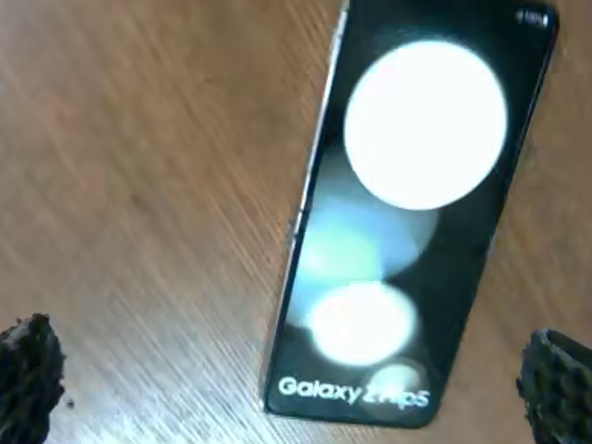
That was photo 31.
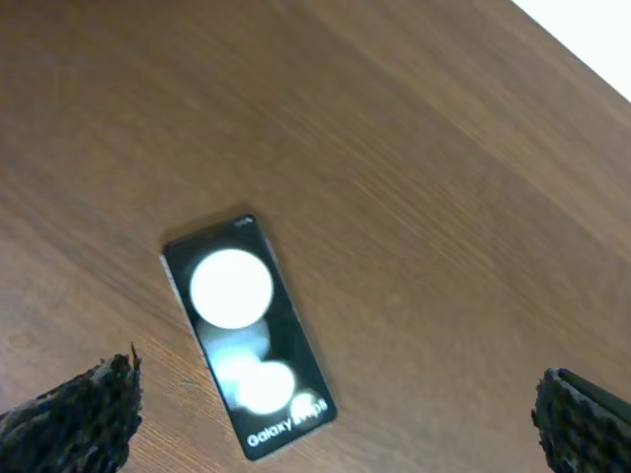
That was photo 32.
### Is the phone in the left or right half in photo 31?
right

